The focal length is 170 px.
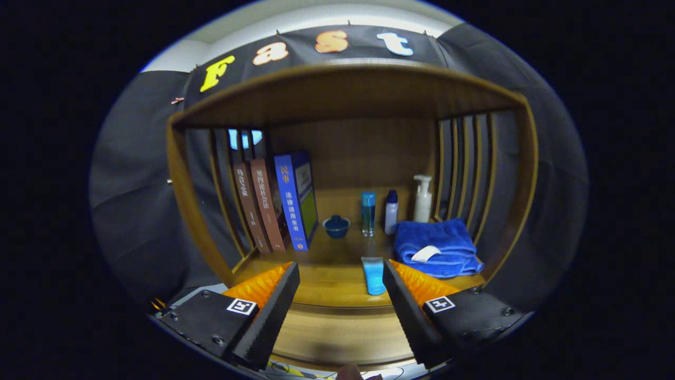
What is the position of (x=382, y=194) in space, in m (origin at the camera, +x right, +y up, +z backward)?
(0.128, 0.009, -0.530)

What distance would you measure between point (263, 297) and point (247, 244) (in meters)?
0.355

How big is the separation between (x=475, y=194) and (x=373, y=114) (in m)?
0.333

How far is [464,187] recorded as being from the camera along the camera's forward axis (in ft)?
1.106

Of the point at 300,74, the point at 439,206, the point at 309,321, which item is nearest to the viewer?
the point at 300,74

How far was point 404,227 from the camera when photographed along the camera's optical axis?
1.177 ft

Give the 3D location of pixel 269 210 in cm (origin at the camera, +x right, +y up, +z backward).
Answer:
(-16.7, -3.5, -37.4)

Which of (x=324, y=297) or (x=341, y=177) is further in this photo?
(x=341, y=177)

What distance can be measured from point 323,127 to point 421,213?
1.313 feet

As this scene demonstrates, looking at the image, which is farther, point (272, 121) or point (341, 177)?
point (341, 177)

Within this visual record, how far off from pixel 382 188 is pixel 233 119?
453mm

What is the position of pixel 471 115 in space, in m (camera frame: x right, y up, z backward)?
(0.283, 0.203, -0.255)

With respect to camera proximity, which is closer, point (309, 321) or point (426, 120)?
point (309, 321)

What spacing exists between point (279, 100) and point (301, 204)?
0.883 feet

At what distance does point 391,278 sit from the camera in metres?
0.116

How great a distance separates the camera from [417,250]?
284mm

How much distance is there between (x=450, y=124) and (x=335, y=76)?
0.369m

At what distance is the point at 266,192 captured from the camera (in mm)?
359

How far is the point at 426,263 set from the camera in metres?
0.264

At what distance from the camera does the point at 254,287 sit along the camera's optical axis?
0.092m

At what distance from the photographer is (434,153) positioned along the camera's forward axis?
1.548 feet

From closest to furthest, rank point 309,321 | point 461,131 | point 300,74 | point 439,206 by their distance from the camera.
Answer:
point 300,74 < point 309,321 < point 461,131 < point 439,206

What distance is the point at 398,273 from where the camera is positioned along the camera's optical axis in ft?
0.385
